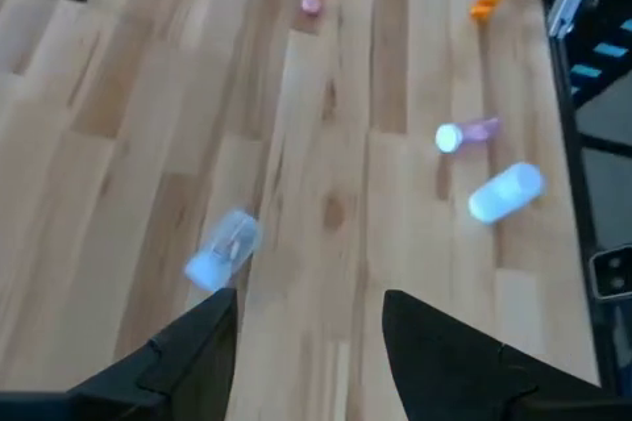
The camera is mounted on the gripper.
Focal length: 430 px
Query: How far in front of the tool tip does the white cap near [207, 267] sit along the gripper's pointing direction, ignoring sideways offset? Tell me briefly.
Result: Still 0.189 metres.
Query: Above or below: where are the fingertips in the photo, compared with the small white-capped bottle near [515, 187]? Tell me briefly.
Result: The fingertips appear below the small white-capped bottle near [515, 187] in the photo.
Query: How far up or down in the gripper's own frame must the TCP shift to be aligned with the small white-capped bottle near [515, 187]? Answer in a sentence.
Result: The up/down offset of the small white-capped bottle near [515, 187] from the tool axis, in the gripper's own frame, is 0.027 metres down.
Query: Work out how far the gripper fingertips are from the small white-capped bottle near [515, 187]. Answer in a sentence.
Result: The small white-capped bottle near [515, 187] is 0.316 metres away.
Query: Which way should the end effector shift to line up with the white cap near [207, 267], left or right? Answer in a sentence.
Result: Pretty sure it's left.
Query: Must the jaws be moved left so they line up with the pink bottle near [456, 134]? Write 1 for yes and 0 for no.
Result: 0
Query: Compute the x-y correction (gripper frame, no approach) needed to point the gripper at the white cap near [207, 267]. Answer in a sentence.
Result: The alignment correction needed for the white cap near [207, 267] in the gripper's own frame is 0.063 metres left and 0.073 metres down.
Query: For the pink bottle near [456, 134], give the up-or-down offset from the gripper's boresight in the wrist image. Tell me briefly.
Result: Around 0.008 metres up, I think.
